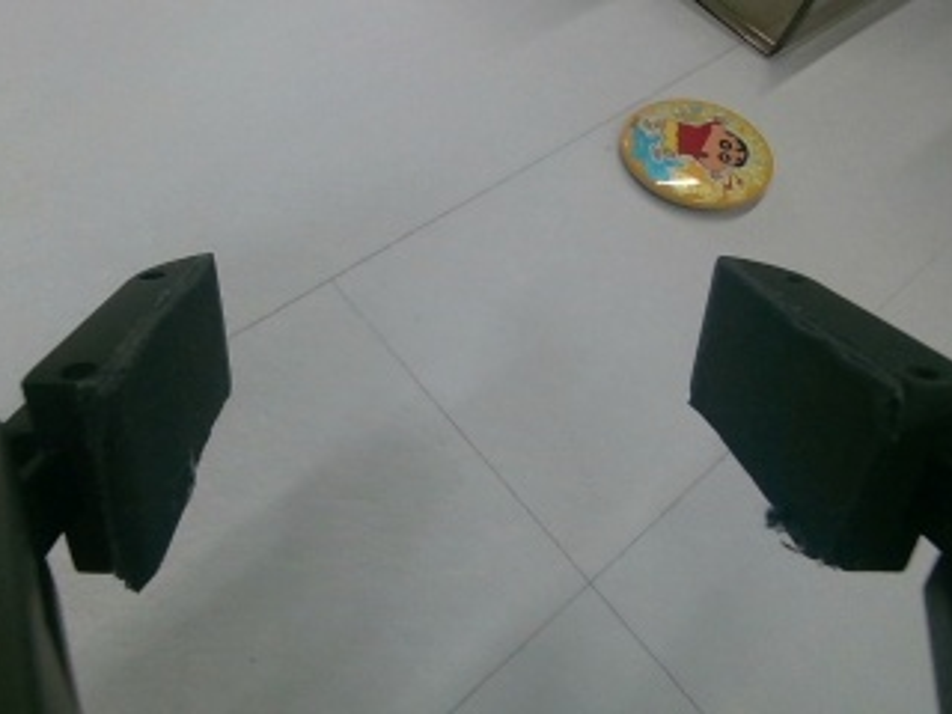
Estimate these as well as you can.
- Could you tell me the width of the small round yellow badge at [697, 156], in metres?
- The small round yellow badge at [697, 156]: about 0.043 metres.
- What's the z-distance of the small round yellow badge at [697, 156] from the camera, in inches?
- The small round yellow badge at [697, 156] sits about 7.3 inches away.
